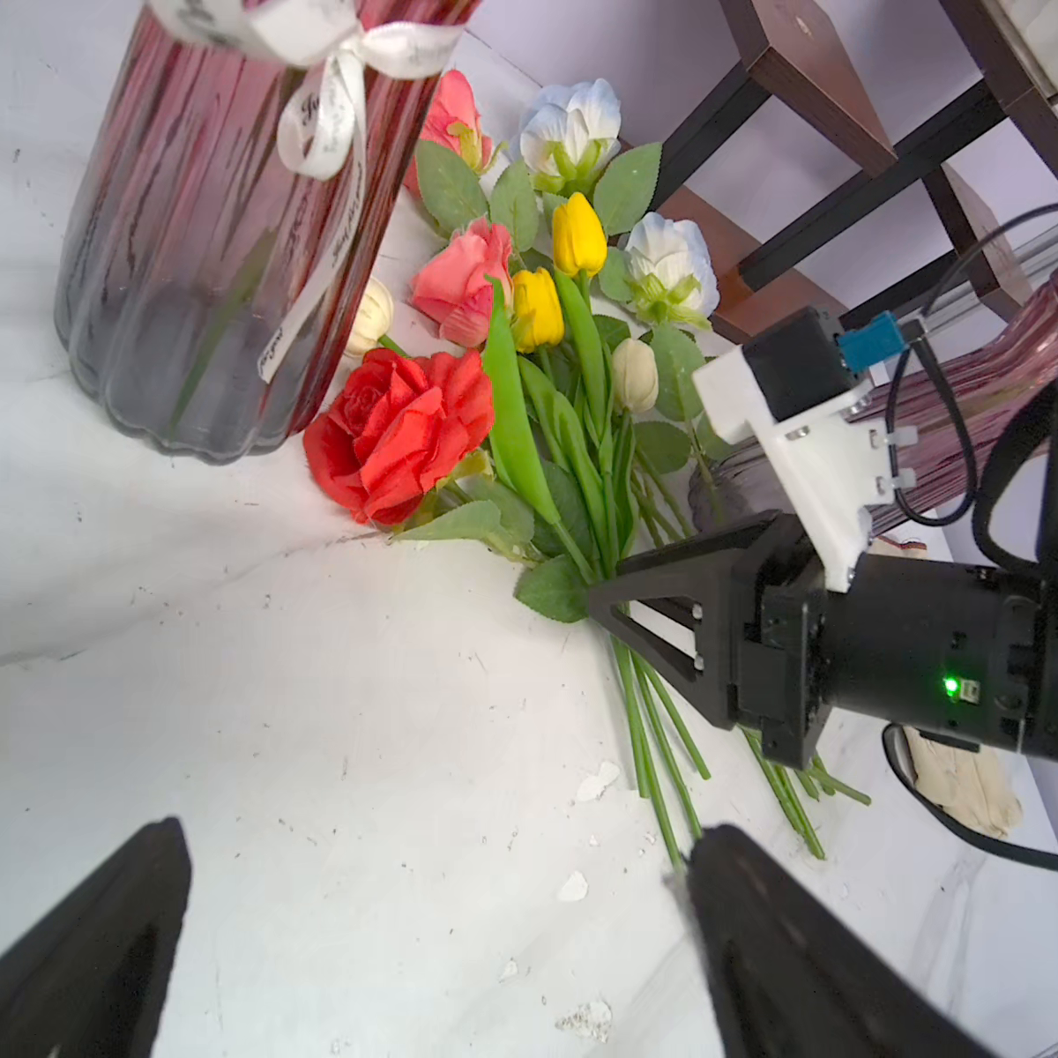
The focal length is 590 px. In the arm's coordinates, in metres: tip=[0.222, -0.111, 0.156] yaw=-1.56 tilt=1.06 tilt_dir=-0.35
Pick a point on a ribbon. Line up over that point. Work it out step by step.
Ribbon: pixel (306, 34)
Spot straight below the gripper: (226, 856)
Offset right in the picture ≈ -0.050 m, ignoring height (the point only appears right of the landing spot because of the viewpoint)
Offset up in the picture ≈ 0.107 m
Picture right, in the arm's axes = (cos(yaw), sin(yaw)) = (cos(-1.56), sin(-1.56)) = (0.011, -1.000)
Picture up, in the arm's axes = (-sin(yaw), cos(yaw)) = (1.000, 0.011)
Move = offset right * picture right + offset up * picture up = -0.050 * (0.011, -1.000) + 0.107 * (1.000, 0.011) = (0.106, 0.051) m
Goal = tip + move = (0.222, -0.111) + (0.106, 0.051) = (0.328, -0.060) m
Distance to move = sqrt(0.106^2 + 0.051^2) = 0.118 m
Lined up to begin with (within 0.02 m)? 0.118 >= 0.02, so no
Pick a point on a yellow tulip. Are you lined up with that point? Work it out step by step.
Yellow tulip: pixel (577, 229)
Spot straight below the gripper: (226, 856)
Offset right in the picture ≈ 0.150 m
Offset up in the picture ≈ 0.333 m
Picture right, in the arm's axes = (cos(yaw), sin(yaw)) = (cos(-1.56), sin(-1.56)) = (0.011, -1.000)
Picture up, in the arm's axes = (-sin(yaw), cos(yaw)) = (1.000, 0.011)
Move = offset right * picture right + offset up * picture up = 0.150 * (0.011, -1.000) + 0.333 * (1.000, 0.011) = (0.335, -0.146) m
Goal = tip + move = (0.222, -0.111) + (0.335, -0.146) = (0.557, -0.257) m
Distance to move = sqrt(0.335^2 + (-0.146)^2) = 0.365 m
Lined up (within 0.02 m)? 0.365 >= 0.02, so no
